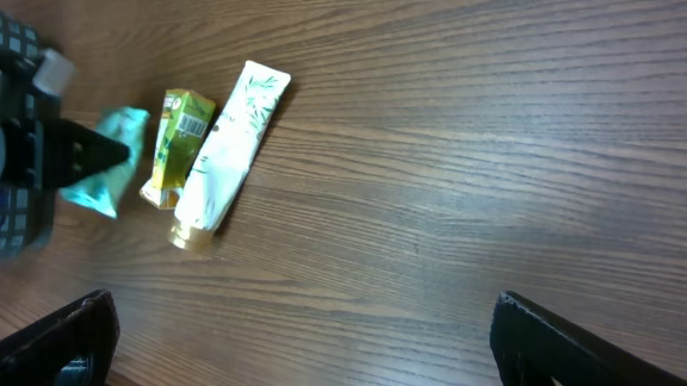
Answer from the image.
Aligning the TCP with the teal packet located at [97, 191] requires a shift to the left.
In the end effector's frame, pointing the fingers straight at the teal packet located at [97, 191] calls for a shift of 0.230m to the left and 0.128m down.
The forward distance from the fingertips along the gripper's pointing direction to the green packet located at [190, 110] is 0.341m.
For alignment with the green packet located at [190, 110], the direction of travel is left.
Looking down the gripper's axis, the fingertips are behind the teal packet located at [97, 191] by 0.307m.
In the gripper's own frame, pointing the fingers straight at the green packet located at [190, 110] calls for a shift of 0.125m to the left and 0.045m down.
